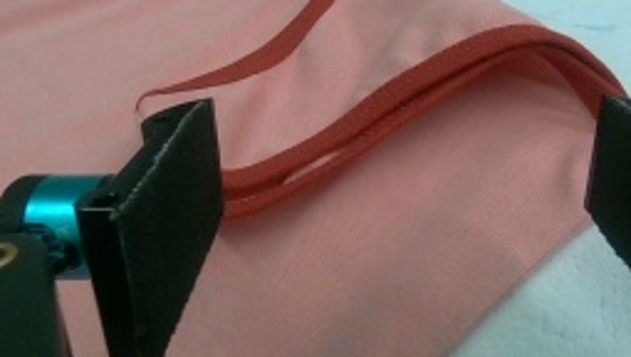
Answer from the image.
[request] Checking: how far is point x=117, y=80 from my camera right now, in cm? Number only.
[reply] 21.7
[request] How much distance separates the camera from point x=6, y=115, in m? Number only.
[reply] 0.216
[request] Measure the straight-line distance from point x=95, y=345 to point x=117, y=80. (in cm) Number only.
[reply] 12.1
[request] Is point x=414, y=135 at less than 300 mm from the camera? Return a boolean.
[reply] true
